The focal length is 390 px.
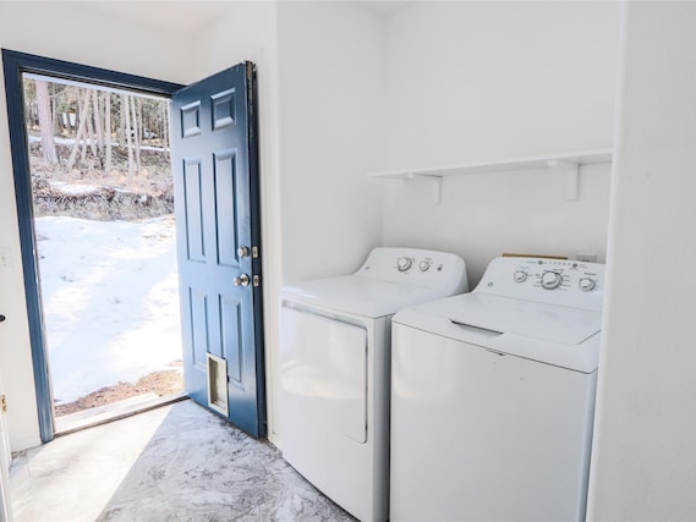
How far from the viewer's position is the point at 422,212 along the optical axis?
2.27m

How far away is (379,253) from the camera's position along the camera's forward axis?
2.27 meters

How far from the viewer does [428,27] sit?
213 cm

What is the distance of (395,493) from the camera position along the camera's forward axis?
155 centimetres

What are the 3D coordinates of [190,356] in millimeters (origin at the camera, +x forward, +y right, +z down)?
(2729, -1083, 656)

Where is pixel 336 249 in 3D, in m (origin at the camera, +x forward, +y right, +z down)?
(2.24, -0.06, -0.06)

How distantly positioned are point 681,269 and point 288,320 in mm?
1551

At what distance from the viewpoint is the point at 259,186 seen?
2.10m

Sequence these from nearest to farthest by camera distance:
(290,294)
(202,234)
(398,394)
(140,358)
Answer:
(398,394)
(290,294)
(202,234)
(140,358)

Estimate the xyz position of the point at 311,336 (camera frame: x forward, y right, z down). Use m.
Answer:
(1.77, -0.16, 0.34)

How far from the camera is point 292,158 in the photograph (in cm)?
201

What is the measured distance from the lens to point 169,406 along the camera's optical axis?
2.68 meters

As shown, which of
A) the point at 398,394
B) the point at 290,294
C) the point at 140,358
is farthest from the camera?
the point at 140,358

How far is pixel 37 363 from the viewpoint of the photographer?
2163 mm

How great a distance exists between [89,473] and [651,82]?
2615mm

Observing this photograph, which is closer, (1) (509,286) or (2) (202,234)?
(1) (509,286)

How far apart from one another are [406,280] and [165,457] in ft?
5.22

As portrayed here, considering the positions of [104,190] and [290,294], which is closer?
[290,294]

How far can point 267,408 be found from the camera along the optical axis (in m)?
2.23

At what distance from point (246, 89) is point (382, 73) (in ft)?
2.81

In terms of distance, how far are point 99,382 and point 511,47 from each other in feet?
12.0

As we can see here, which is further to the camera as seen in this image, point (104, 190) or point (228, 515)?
point (104, 190)

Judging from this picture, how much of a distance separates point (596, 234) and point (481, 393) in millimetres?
904
